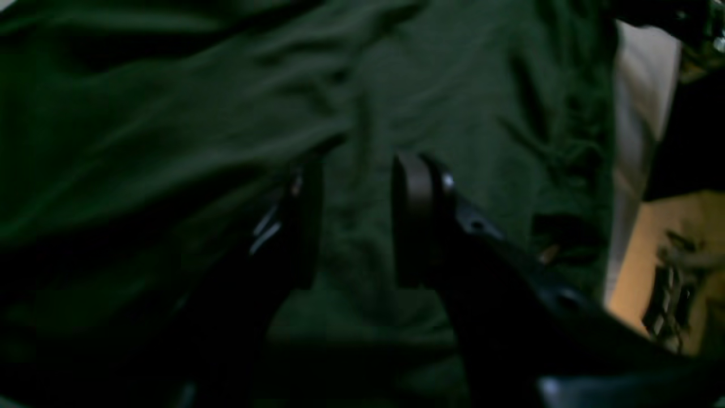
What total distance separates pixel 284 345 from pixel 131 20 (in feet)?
0.63

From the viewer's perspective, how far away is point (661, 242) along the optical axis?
5.431ft

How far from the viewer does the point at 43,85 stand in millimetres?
143

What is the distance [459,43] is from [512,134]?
8.0 cm

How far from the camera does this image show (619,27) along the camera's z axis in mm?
331

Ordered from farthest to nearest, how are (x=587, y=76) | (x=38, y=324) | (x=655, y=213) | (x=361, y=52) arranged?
(x=655, y=213) > (x=587, y=76) > (x=361, y=52) > (x=38, y=324)

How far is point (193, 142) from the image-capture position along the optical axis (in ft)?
0.54

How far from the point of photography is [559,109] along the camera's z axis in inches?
10.21

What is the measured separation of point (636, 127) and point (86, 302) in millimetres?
479

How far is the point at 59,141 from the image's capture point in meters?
0.14

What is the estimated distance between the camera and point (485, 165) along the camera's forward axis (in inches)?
8.76

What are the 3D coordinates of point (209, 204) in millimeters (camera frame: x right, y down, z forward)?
(-85, -1, 165)

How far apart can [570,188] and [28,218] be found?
13.37 inches

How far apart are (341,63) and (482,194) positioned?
13.0cm

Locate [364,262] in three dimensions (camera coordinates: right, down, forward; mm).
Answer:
(-3, 34, 192)

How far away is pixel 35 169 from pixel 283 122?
4.57 inches

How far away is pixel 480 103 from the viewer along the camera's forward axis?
0.23 metres

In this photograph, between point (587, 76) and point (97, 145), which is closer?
point (97, 145)

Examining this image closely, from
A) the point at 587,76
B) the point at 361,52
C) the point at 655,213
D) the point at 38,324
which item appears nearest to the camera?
the point at 38,324

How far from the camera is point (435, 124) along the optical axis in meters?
0.21

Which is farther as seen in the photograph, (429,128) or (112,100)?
(429,128)

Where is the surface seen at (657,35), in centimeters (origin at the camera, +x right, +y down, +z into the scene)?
(35.0, -20.9, 36.5)

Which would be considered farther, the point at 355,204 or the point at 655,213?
the point at 655,213
